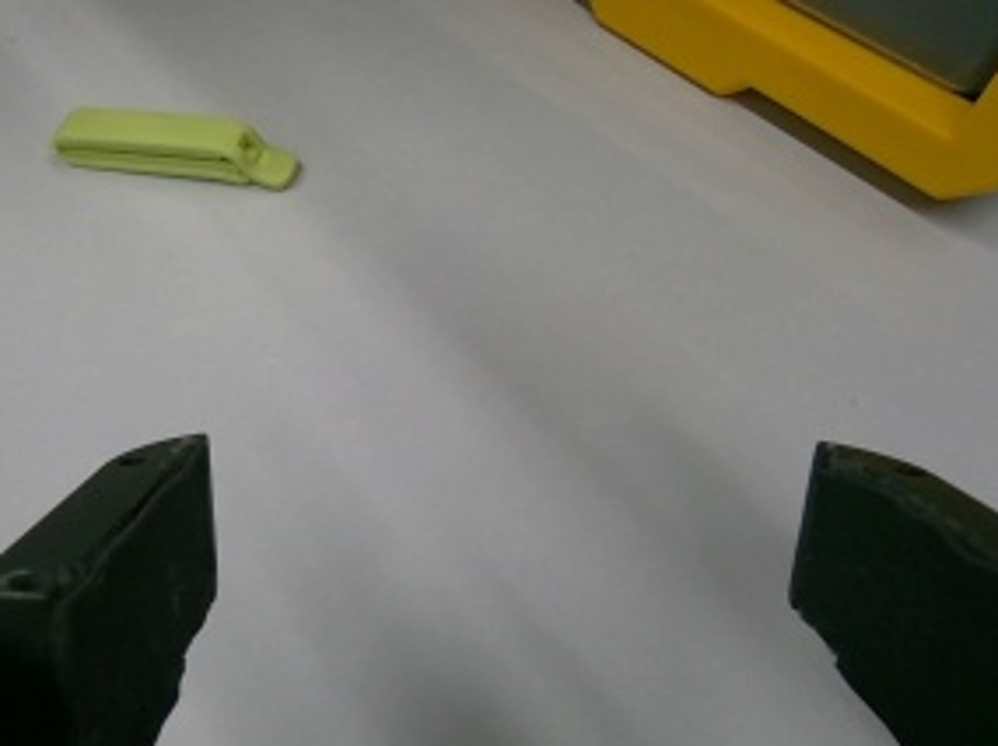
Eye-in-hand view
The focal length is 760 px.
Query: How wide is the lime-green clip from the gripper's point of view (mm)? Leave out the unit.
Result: 15
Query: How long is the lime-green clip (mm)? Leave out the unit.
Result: 63
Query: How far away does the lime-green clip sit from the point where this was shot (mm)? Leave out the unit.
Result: 197
